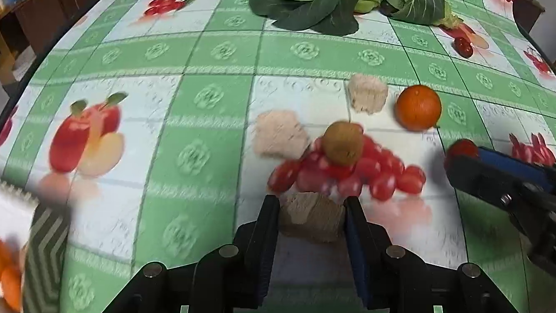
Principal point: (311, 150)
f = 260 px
Estimate the offset from the camera to the kiwi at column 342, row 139 in centimetres, expressed along x forward, y left, z up. (13.8, -1.7, 0.2)
